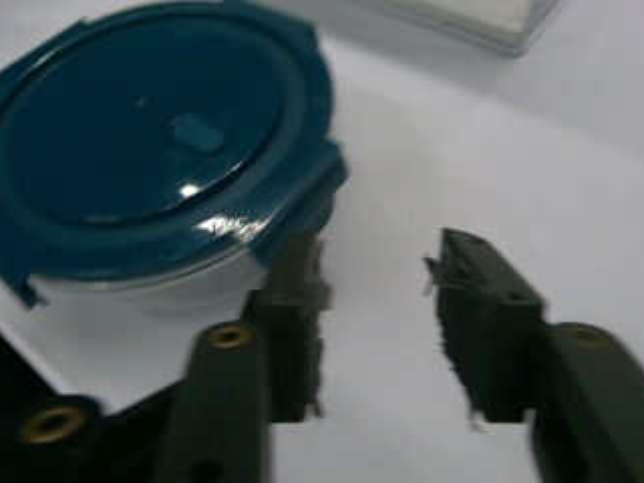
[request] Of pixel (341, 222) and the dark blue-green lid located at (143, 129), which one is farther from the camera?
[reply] Pixel (341, 222).
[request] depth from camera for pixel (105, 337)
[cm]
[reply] 20.3 cm.
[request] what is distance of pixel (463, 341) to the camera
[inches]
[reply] 3.3 in.
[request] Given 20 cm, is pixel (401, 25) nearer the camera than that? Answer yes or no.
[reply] No.
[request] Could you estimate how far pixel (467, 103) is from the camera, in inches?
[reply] 10.0 in.
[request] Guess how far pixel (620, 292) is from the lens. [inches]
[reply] 7.3 in.
